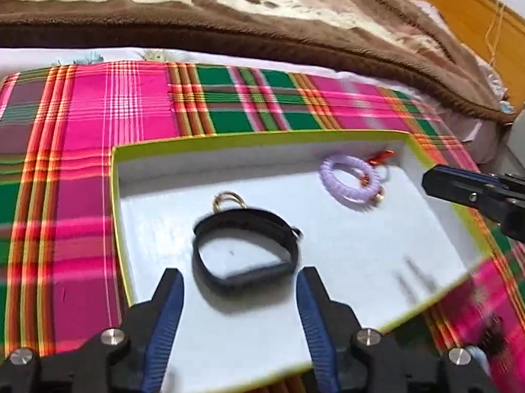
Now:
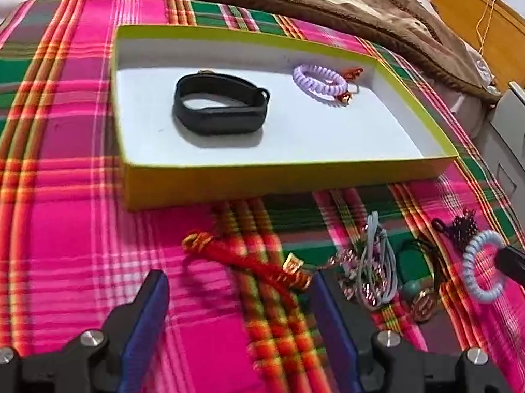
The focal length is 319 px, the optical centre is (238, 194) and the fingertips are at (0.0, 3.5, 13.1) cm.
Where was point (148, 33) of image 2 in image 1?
[154, 150]
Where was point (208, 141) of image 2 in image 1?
[235, 303]
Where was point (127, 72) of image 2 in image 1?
[132, 202]
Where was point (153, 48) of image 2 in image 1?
[161, 165]
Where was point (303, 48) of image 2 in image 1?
[331, 138]
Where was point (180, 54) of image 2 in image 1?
[193, 167]
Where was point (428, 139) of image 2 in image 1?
[464, 237]
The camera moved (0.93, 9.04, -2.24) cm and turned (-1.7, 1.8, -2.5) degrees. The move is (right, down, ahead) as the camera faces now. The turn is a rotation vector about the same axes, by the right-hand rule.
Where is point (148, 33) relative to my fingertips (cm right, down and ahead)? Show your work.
Match in image 1: (154, 150)
Lens distortion: too large to triangulate
Estimated depth: about 22.1 cm
Right of the camera: about -7.0 cm
Down from the camera: about -12.7 cm
From the fingertips = (right, down, depth) - fingertips = (-7.0, -12.7, 22.1) - (0.0, 3.5, 13.1) = (-7.0, -16.2, 9.0) cm
Between the fingers? no
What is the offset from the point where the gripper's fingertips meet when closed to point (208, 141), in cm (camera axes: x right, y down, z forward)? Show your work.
Match in image 1: (235, 303)
Lens distortion: small
Without the rotation = (235, 303) rotated by (1.7, -1.8, 2.5) degrees = (221, 292)
Parallax in y = 292 - 141 = 151 px
Pixels from centre = 292 - 194 = 98 px
Depth = (focal length * move down - pixels from centre * move ahead) / parallax = (319 * 9.04 - 98 * (-2.24)) / 151 = (2883.76 - (-219.52)) / 151 = 3103.28 / 151 = 20.6 cm
Right of the camera = (x - centre x) * depth / focal length = (208 - 238) * 20.6 / 319 = -1.9 cm
Down from the camera = (y - centre y) * depth / focal length = (141 - 194) * 20.6 / 319 = -3.4 cm
From the fingertips = (right, down, depth) - fingertips = (-1.9, -3.4, 20.6) - (0.0, 3.5, 13.1) = (-1.9, -6.9, 7.5) cm
Between the fingers? no
